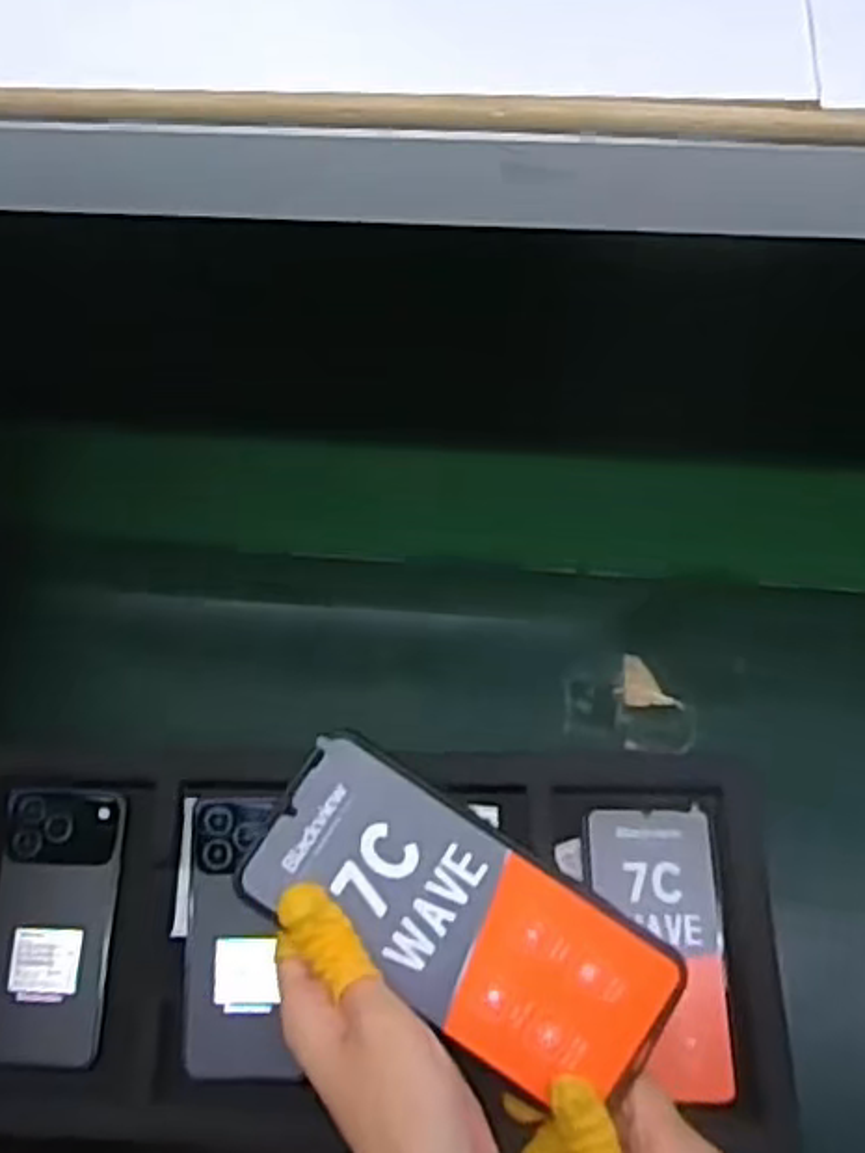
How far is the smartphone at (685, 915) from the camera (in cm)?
63.1
